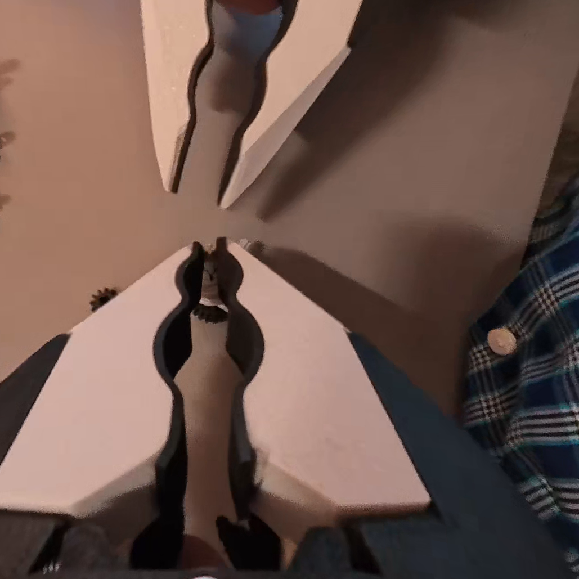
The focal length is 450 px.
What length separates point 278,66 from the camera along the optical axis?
14.3 cm

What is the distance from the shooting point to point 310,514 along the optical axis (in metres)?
0.07

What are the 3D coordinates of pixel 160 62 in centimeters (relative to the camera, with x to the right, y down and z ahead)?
(-4.3, -7.1, 13.7)

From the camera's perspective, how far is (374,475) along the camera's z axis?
0.230ft

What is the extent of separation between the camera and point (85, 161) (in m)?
0.20

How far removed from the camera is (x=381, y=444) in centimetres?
7.5

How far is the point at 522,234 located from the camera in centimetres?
24.0

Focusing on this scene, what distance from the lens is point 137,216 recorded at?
0.20 metres

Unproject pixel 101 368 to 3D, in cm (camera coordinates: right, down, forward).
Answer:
(-3.7, 1.5, 8.0)

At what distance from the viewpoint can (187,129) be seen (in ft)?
0.47

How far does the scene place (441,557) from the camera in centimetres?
6.2
